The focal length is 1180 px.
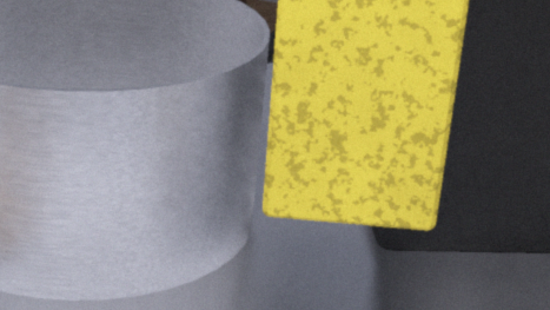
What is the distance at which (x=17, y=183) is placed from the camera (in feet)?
1.866

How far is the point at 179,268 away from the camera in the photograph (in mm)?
611

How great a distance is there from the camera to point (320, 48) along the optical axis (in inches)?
16.90

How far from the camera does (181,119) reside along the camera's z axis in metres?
0.572

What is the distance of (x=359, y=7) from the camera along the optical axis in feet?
1.385

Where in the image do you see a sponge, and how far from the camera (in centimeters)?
(364,79), 43.3 centimeters

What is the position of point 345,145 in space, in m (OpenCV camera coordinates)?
(0.027, -0.004, 0.444)

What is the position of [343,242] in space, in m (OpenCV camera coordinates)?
(0.039, 0.050, 0.671)

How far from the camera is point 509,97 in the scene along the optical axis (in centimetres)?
58.3

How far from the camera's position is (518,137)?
1.982ft

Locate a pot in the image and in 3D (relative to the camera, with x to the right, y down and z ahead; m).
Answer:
(65,152), at (-0.100, -0.001, 0.559)

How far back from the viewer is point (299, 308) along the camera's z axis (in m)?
0.603
